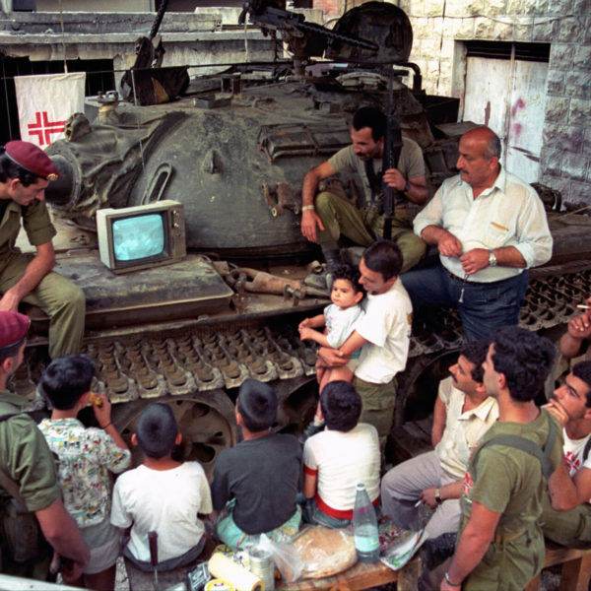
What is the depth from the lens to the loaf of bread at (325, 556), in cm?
419.9
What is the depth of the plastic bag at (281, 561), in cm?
411.3
